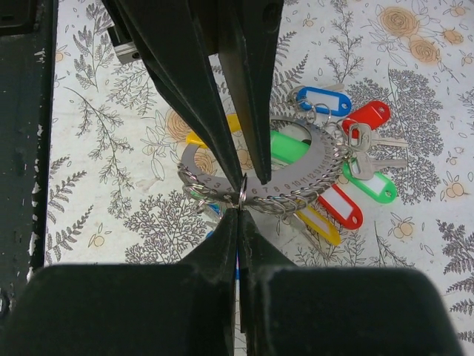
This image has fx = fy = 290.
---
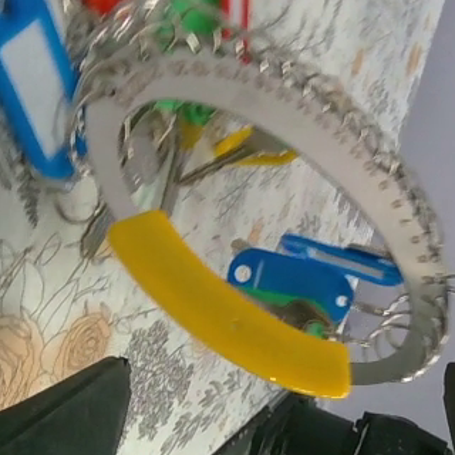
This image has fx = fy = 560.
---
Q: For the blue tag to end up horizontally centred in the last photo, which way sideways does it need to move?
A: Right.
